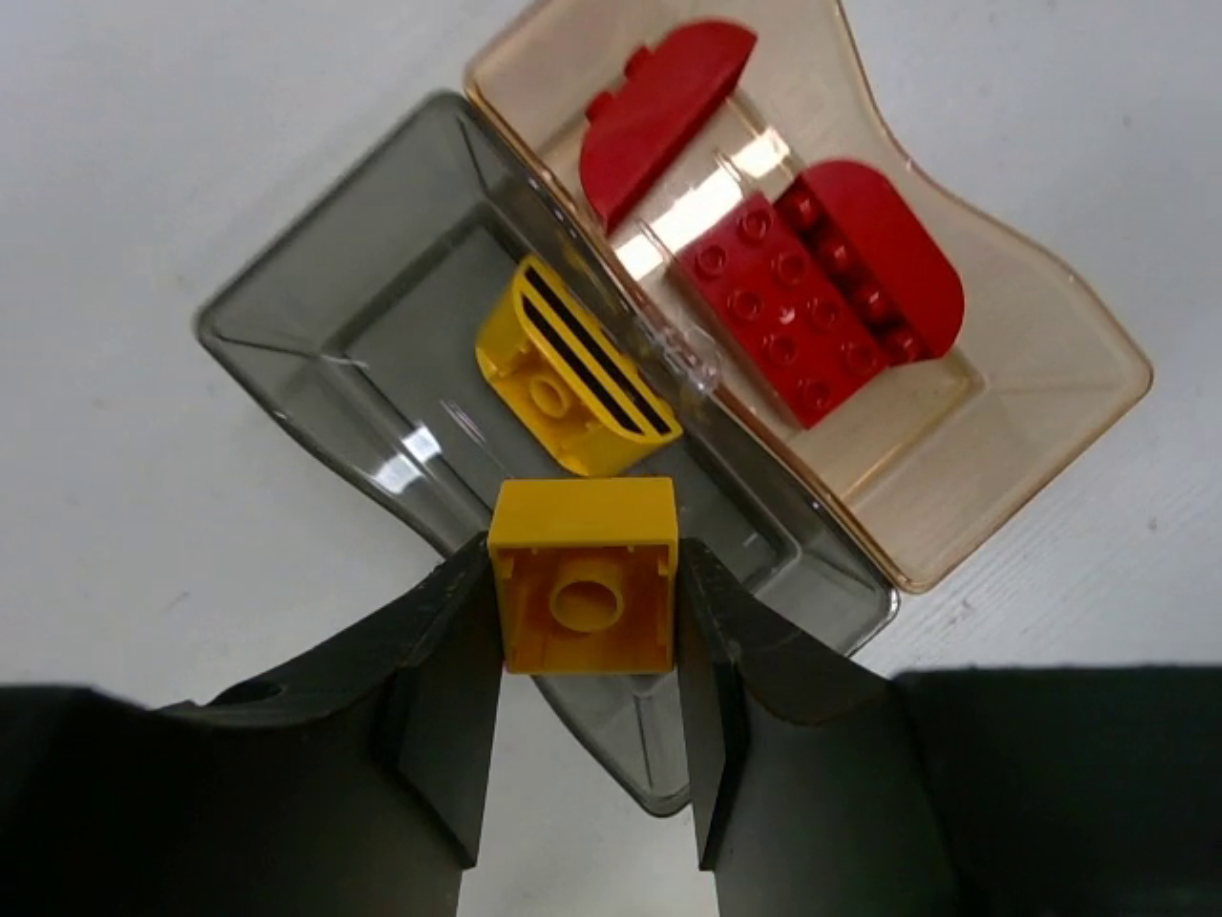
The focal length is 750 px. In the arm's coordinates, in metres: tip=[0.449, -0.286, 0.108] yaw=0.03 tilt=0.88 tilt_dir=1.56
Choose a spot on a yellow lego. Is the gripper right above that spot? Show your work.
Yellow lego: at (583, 553)
Spot straight below the gripper: (587, 550)
Gap right in the image: about -0.001 m
Gap up in the image: about 0.002 m
Image right, in the arm's axes = (cos(yaw), sin(yaw)) = (cos(0.03), sin(0.03)) = (1.000, 0.030)
Image up, in the arm's axes = (-sin(yaw), cos(yaw)) = (-0.030, 1.000)
Move = gap right * image right + gap up * image up = -0.001 * (1.000, 0.030) + 0.002 * (-0.030, 1.000) = (-0.001, 0.002) m
New position = tip + move = (0.449, -0.286) + (-0.001, 0.002) = (0.448, -0.284) m
Length of the move = sqrt((-0.001)^2 + 0.002^2) = 0.002 m
Lined up (within 0.02 m)? 0.002 < 0.02, so yes
